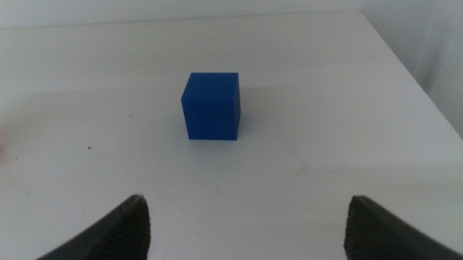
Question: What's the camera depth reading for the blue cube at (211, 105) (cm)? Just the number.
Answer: 31.1

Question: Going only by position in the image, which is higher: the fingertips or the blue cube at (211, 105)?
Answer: the blue cube at (211, 105)

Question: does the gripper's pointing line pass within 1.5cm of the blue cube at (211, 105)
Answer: no

